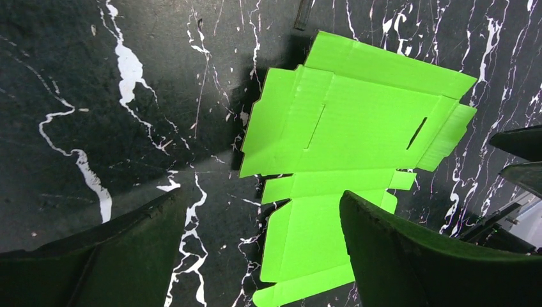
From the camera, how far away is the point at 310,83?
16.9 centimetres

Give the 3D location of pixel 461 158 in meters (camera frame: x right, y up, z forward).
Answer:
(0.239, -0.003, 0.335)

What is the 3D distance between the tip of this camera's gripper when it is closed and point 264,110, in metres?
0.046

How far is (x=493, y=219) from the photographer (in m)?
0.487

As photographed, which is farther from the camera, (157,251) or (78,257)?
(157,251)

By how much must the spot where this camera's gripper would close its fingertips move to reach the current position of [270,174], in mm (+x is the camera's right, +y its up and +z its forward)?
(5, 5, 46)

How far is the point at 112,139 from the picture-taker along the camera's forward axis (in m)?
0.142

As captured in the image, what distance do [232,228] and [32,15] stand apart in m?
0.162

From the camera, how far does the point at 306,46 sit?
0.566 ft

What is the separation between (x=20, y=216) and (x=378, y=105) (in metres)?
0.229

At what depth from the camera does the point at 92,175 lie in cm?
14.5

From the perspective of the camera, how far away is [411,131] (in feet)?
0.792

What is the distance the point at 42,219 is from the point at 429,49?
29.2 cm

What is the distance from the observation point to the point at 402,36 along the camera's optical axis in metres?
0.207

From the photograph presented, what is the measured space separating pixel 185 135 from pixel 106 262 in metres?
0.096

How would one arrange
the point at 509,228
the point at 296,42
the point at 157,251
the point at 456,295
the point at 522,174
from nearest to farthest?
the point at 456,295 → the point at 157,251 → the point at 296,42 → the point at 522,174 → the point at 509,228

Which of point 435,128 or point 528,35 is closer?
point 435,128

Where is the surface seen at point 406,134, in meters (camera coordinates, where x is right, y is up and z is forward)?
(0.123, 0.019, 0.241)

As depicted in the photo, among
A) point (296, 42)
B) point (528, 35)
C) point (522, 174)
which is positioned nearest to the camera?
point (296, 42)

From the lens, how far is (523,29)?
0.282 meters

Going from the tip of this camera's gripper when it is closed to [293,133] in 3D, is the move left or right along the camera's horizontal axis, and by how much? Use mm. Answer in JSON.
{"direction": "right", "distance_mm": 21}

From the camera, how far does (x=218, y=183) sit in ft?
0.605

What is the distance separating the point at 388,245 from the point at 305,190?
138mm

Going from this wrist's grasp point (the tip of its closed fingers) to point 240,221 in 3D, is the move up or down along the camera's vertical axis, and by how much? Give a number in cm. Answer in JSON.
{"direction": "down", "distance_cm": 3.1}

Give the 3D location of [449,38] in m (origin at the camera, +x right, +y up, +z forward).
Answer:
(0.157, 0.100, 0.233)

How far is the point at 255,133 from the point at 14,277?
0.130 m

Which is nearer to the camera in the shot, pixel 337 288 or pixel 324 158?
pixel 324 158
